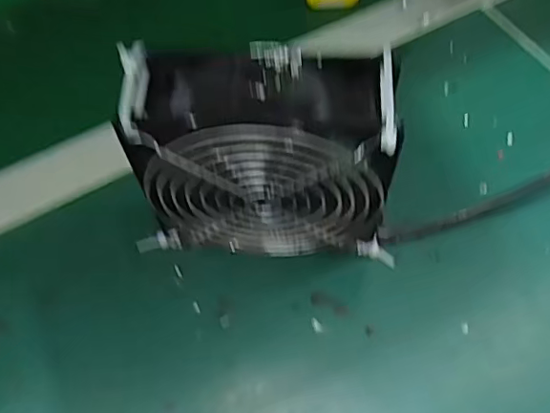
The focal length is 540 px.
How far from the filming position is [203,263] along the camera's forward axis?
1.043 feet

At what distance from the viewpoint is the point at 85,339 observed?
0.981 ft

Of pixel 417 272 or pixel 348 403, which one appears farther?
pixel 417 272

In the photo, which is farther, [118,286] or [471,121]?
[471,121]

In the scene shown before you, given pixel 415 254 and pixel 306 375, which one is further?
pixel 415 254

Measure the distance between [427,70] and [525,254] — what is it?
0.145 meters

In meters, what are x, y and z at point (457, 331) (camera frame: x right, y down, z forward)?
(0.098, 0.067, 0.295)

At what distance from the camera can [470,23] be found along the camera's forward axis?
0.404m

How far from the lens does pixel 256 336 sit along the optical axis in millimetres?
297

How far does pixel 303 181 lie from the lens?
248 millimetres

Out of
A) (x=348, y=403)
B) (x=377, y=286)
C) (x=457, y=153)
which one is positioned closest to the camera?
(x=348, y=403)

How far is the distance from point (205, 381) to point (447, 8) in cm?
31.6

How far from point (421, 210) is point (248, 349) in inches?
5.21

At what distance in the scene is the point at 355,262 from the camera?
316 mm

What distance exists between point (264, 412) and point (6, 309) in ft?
0.522

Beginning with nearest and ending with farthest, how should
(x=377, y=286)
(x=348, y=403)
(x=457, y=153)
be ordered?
(x=348, y=403)
(x=377, y=286)
(x=457, y=153)

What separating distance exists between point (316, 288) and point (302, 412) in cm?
6.7

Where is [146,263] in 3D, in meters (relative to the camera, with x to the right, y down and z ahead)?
(-0.076, 0.034, 0.321)

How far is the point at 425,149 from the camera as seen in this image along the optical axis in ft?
1.164

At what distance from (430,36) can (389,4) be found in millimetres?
51

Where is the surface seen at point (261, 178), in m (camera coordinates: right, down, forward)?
(-0.007, -0.013, 0.259)

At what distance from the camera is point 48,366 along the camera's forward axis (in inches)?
11.40

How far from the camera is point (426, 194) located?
337 mm
